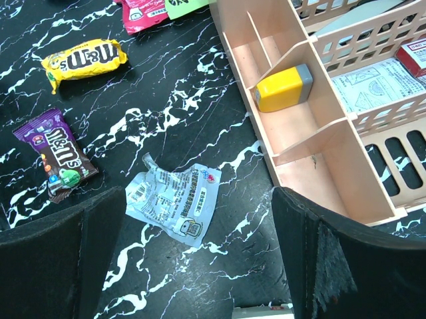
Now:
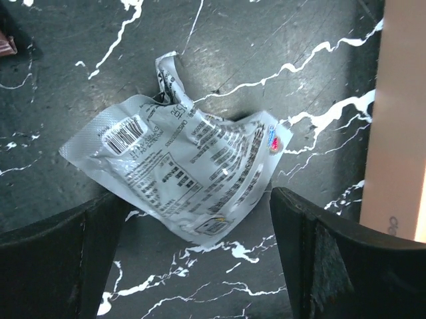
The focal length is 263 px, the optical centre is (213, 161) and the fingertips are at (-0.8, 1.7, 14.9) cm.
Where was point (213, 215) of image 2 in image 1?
[185, 218]
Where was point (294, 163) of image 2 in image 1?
[229, 188]
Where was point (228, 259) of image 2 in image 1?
[208, 255]
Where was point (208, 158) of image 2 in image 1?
[170, 187]
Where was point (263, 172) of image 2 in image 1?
[207, 192]
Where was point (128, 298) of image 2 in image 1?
[155, 293]
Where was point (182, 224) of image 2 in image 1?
[171, 227]
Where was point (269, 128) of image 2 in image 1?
[202, 170]
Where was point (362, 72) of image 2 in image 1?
[247, 135]
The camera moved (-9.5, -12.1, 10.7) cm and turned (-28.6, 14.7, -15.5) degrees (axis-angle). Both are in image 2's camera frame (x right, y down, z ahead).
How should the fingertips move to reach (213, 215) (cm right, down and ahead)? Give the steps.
In image 1: (185, 218)
Lens distortion: small
Corrected for the turn = (185, 218) rotated by (28.6, -14.7, 15.5) degrees = (114, 63)
Disparity in y = 63 − 215 = -152 px
Pixels from centre = 63 − 161 = -98 px
Depth = (focal length × move down − pixels from centre × move ahead) ÷ disparity = (263 × (-12.1) − (-98) × 10.7) ÷ (-152) = (-3182.3 − (-1048.6)) ÷ (-152) = -2133.7 ÷ (-152) = 14.0 cm
Right of the camera = (x − centre x) × depth ÷ focal length = (213 − 213) × 14.0 ÷ 263 = 0.0 cm
Down from the camera = (y − centre y) × depth ÷ focal length = (215 − 161) × 14.0 ÷ 263 = 2.9 cm
From the fingertips = (right, down, depth) − fingertips = (0.0, 2.9, 14.0) − (-0.8, 1.7, 14.9) = (0.8, 1.2, -0.9) cm
If I closed now, would that point be between the fingertips? yes
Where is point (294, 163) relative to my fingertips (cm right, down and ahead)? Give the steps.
In image 1: (229, 188)
Lens distortion: small
Corrected for the turn = (229, 188) rotated by (28.6, -14.7, 15.5) degrees = (170, 45)
Disparity in x = 170 − 294 = -124 px
Pixels from centre = 170 − 213 = -43 px
Depth = (focal length × move right − pixels from centre × move ahead) ÷ disparity = (263 × (-9.5) − (-43) × 10.7) ÷ (-124) = (-2498.5 − (-460.1)) ÷ (-124) = -2038.4 ÷ (-124) = 16.4 cm
Right of the camera = (x − centre x) × depth ÷ focal length = (294 − 213) × 16.4 ÷ 263 = 5.1 cm
Down from the camera = (y − centre y) × depth ÷ focal length = (163 − 161) × 16.4 ÷ 263 = 0.1 cm
From the fingertips = (right, down, depth) − fingertips = (5.1, 0.1, 16.4) − (-0.8, 1.7, 14.9) = (5.9, -1.6, 1.5) cm
If I closed now, would that point be between the fingertips? no
